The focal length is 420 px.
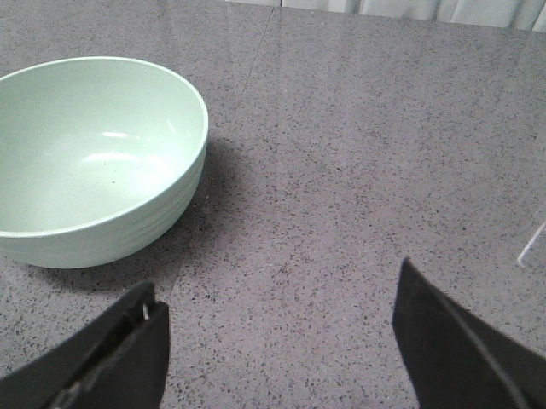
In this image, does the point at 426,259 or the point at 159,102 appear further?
the point at 159,102

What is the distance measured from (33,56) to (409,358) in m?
0.604

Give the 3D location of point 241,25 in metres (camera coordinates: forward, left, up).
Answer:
(0.624, 0.042, 0.249)

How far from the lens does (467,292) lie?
1.084 feet

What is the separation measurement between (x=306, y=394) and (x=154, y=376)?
0.652 feet

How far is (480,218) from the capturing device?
15.02 inches

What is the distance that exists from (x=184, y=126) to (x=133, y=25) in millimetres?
338

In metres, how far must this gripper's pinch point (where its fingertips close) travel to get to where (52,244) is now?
0.186

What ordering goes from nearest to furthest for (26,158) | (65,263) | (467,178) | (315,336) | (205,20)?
(65,263)
(315,336)
(26,158)
(467,178)
(205,20)

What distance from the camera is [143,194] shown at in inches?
14.94

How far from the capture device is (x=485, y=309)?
1.052 ft

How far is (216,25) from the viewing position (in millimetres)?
624

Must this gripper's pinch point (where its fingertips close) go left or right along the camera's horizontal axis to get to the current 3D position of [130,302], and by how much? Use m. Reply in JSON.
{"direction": "left", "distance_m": 0.035}

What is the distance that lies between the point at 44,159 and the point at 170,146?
110 millimetres

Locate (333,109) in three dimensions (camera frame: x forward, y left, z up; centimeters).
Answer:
(48.9, -7.4, 9.9)

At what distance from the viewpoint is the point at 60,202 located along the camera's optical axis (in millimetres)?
368

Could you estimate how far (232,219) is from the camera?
374 mm

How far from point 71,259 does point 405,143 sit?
339 millimetres

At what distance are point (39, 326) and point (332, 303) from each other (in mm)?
214

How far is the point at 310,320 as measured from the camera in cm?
31.1

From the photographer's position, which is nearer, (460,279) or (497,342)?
(497,342)

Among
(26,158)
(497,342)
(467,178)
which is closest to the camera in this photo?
(497,342)

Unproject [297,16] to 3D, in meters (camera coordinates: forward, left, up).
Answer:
(0.647, -0.041, 0.273)

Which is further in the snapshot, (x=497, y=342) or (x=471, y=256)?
(x=471, y=256)

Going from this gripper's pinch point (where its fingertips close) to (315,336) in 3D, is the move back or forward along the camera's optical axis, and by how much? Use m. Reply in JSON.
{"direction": "forward", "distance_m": 0.187}

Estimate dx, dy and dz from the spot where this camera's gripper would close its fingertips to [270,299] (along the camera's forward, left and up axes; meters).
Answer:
(0.206, 0.003, -0.048)

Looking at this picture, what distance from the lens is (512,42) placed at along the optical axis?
1.990 feet
